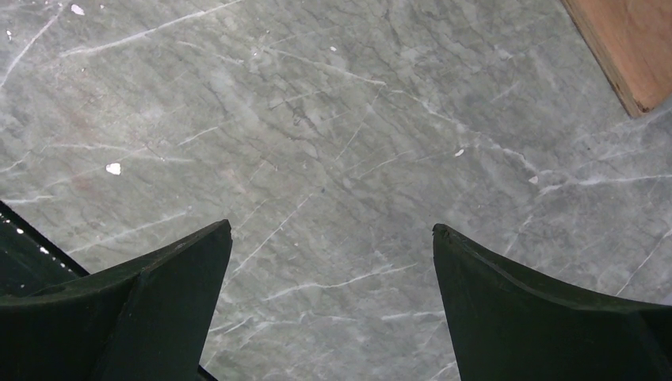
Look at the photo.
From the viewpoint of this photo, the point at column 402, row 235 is 289 millimetres away.
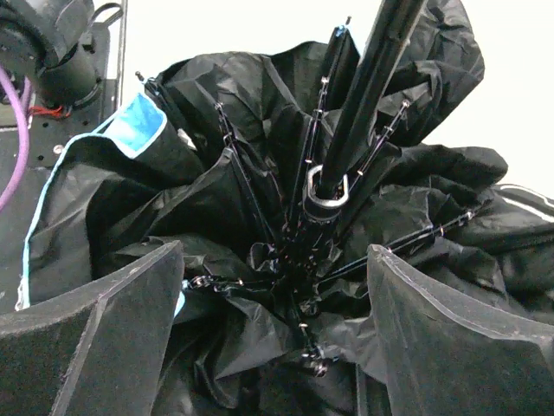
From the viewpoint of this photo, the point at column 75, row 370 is 76 millimetres away.
